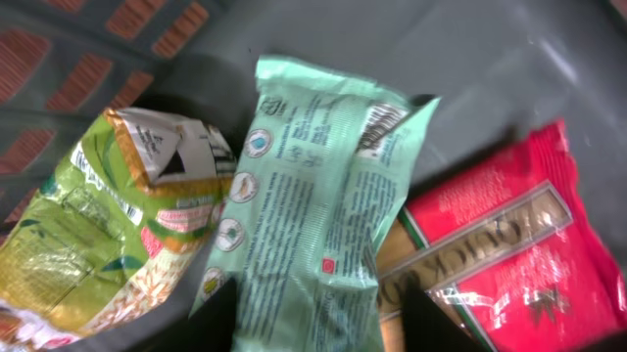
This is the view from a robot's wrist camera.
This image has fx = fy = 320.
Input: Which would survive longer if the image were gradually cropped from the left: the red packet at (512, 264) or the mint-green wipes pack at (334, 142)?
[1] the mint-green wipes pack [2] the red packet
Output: [2] the red packet
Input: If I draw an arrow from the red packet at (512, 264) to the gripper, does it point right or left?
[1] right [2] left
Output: [2] left
